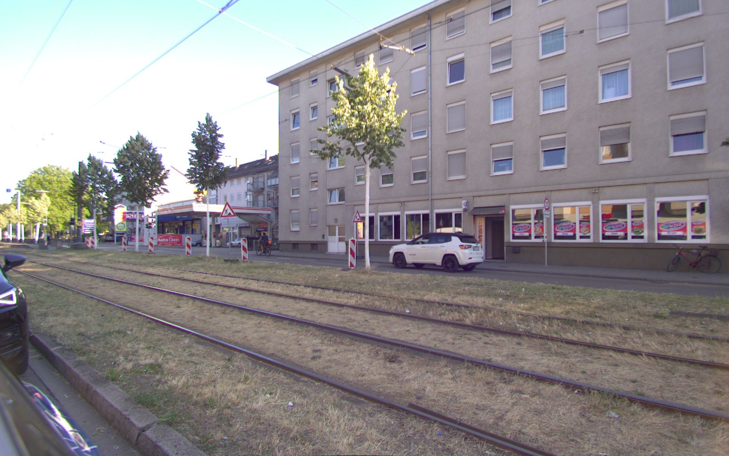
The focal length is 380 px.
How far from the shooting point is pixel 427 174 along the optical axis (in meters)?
23.0

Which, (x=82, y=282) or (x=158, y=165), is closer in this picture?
(x=82, y=282)

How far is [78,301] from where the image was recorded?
797 centimetres

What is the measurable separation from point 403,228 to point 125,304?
18.0m

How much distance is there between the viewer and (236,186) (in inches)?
2603

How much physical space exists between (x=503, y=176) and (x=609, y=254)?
6056mm

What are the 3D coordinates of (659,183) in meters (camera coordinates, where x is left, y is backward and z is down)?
(-12.55, -15.82, -1.76)

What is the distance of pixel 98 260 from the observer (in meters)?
23.8

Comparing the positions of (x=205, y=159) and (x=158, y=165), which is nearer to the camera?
(x=205, y=159)

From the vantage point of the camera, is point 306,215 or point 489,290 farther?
point 306,215

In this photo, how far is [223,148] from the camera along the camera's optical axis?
65.3ft

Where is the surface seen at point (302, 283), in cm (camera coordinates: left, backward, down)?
(167, -1122, 164)

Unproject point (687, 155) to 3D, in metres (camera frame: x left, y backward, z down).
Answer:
(-13.19, -15.22, -2.76)

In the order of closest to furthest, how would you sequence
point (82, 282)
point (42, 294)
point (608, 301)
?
point (608, 301)
point (42, 294)
point (82, 282)

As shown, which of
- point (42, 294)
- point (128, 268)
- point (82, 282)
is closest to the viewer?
point (42, 294)

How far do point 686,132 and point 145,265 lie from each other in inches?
989

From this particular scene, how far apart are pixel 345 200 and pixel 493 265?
14.2 m

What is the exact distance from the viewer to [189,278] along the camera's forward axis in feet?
42.5

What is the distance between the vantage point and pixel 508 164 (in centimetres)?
2006

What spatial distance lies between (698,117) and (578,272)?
7603mm

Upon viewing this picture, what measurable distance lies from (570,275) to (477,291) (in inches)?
323

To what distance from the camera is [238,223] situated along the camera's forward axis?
65.3m

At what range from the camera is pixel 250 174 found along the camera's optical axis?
6155 cm
